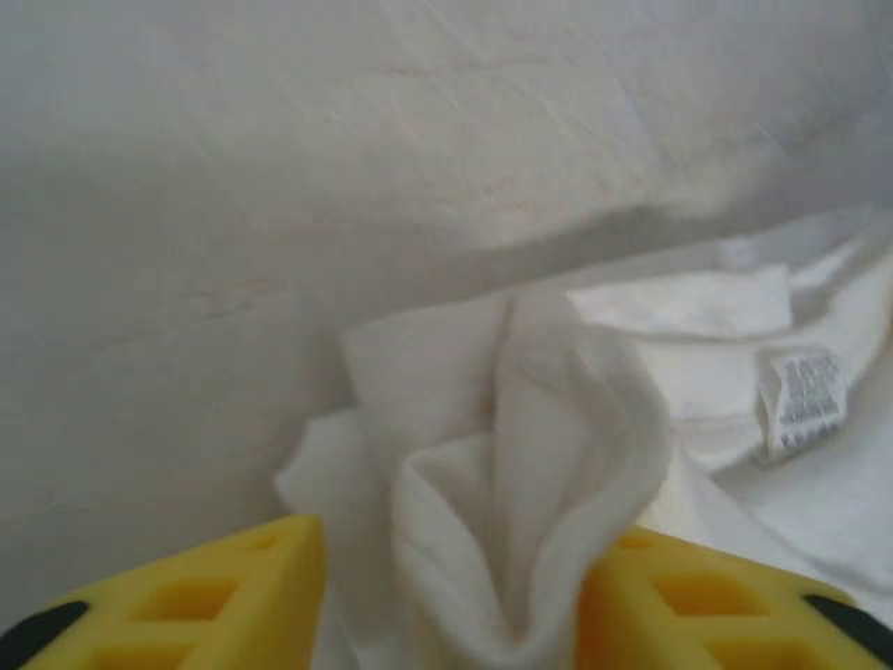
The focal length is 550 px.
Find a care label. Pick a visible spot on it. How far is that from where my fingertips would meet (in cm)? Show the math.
Where the fingertips would meet: at (443, 544), depth: about 9.3 cm
Care label: at (804, 390), depth: about 13.2 cm
Ahead = object depth - fingertip depth = 13.2 - 9.3 = 3.9 cm
Right of the fingertips: about 8.8 cm
Down from the fingertips: about -2.2 cm
Distance = sqrt(ahead^2 + right^2 + down^2) = sqrt(3.9^2 + 8.8^2 + (-2.2)^2) = 9.9 cm
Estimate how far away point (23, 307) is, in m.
0.090
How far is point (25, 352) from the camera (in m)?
0.090
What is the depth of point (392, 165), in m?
0.123
